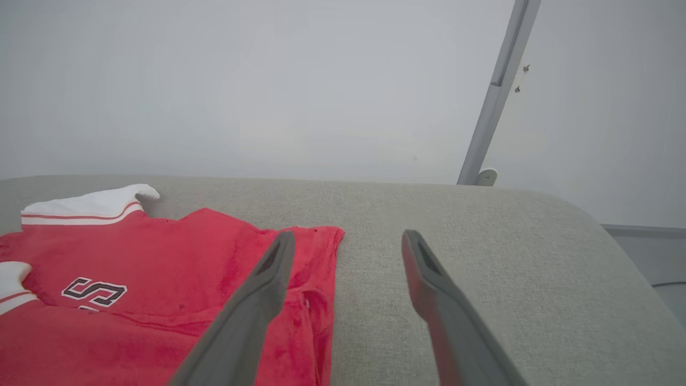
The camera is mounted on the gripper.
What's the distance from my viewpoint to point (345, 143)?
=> 55.6 cm
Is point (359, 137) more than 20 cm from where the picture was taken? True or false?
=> True
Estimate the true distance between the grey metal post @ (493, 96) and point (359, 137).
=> 28.4 cm
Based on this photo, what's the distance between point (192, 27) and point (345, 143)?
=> 33.4 cm
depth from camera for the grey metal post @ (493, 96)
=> 53.0 cm
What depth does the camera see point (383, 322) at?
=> 23.8 cm
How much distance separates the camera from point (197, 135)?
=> 54.9 cm
